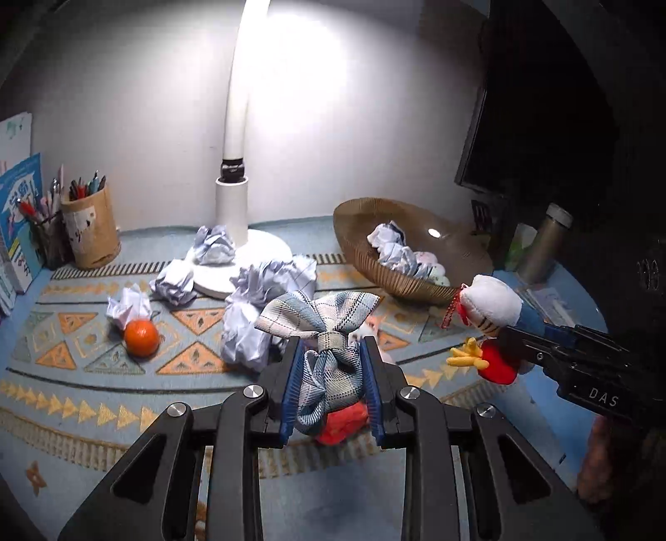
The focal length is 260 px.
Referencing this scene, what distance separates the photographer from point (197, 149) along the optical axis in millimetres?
324

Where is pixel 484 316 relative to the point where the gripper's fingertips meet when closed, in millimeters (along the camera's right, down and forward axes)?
(107, -8, 23)

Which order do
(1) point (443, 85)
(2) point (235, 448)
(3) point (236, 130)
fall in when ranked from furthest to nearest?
1. (1) point (443, 85)
2. (3) point (236, 130)
3. (2) point (235, 448)

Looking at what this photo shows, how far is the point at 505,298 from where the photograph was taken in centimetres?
14.9

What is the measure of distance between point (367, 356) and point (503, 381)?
11.7cm

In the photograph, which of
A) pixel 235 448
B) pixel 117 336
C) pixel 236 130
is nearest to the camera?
pixel 235 448

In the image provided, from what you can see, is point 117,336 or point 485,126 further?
point 485,126

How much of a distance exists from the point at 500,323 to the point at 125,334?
0.330 meters

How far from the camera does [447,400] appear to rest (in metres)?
0.232

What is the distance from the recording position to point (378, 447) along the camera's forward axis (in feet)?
0.613

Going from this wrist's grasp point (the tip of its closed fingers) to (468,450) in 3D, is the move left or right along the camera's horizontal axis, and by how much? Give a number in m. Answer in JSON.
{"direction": "right", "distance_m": 0.044}

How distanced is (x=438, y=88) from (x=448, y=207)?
272 mm

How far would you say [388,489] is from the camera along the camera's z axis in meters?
0.155

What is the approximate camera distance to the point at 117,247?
317mm

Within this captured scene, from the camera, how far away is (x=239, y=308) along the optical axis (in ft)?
0.736

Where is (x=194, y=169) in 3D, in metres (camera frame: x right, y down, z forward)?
(-0.218, -0.173, 0.341)

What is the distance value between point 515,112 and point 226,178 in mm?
486

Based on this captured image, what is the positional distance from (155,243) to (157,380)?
0.264 metres

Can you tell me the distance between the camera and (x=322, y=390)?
0.110 metres

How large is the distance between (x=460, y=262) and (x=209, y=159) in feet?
1.494

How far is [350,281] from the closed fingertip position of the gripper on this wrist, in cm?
24.7

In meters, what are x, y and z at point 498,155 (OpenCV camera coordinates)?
(0.297, -0.216, 0.344)

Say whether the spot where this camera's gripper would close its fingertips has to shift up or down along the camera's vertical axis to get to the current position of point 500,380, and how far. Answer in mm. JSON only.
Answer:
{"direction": "down", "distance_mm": 36}

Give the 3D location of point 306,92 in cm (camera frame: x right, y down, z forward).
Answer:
(-3.7, -28.5, 31.8)

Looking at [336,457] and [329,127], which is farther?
[329,127]

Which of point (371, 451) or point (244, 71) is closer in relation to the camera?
point (371, 451)

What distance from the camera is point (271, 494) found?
0.460ft
